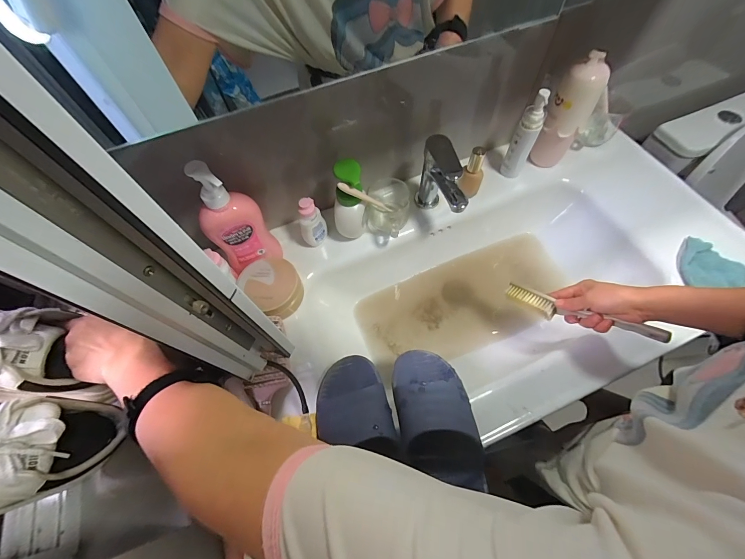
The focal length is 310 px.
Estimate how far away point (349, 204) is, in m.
0.544
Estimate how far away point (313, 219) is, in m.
0.573
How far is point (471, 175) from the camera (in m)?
0.597
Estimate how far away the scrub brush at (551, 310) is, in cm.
49.4
